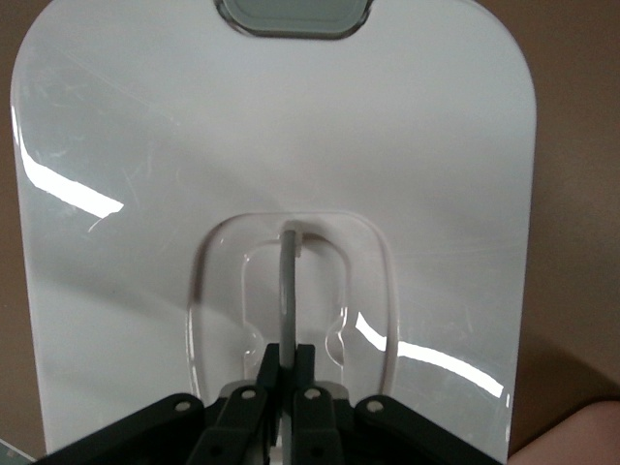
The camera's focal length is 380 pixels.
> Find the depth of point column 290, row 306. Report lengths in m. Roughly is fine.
0.16 m.
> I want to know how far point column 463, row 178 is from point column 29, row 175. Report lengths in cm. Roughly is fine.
22 cm.
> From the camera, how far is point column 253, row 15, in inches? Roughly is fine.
7 in.
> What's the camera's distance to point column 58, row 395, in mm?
201 mm.
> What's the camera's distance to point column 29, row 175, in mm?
179 mm.
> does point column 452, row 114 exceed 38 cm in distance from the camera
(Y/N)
N.
